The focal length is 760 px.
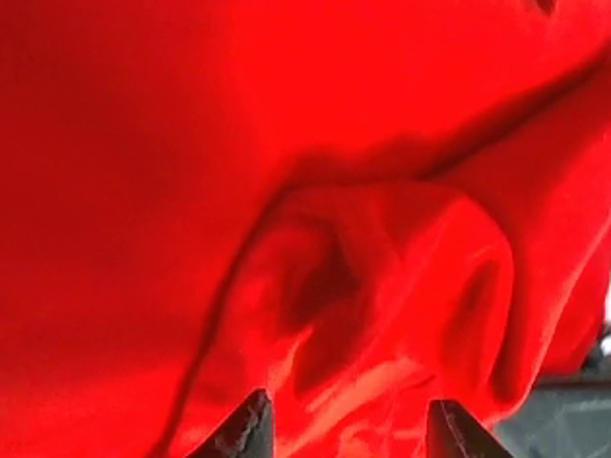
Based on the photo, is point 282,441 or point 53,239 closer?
point 53,239

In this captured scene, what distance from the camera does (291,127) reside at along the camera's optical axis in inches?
4.96

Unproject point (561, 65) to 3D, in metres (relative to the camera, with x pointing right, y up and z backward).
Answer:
(0.057, 0.036, -0.170)

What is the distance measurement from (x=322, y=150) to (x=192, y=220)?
1.08 inches

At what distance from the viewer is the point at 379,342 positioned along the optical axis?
15.5 centimetres

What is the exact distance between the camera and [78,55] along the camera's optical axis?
89mm

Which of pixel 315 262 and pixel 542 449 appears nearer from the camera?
pixel 315 262

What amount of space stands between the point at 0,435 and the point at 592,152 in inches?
5.15

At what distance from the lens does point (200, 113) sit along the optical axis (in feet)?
0.357

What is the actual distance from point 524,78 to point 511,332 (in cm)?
5.4

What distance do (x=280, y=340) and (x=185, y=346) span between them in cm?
2.2

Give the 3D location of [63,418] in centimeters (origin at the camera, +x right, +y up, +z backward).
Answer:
(-4.1, -3.2, -13.1)

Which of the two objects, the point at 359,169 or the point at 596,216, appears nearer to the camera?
the point at 359,169

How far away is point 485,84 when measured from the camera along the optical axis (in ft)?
0.511

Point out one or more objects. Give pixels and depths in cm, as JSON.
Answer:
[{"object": "bunched cloth", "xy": [388, 253], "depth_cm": 14.0}]

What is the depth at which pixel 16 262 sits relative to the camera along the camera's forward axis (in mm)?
101

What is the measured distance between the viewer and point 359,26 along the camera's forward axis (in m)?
0.122

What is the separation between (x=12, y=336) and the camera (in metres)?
0.109
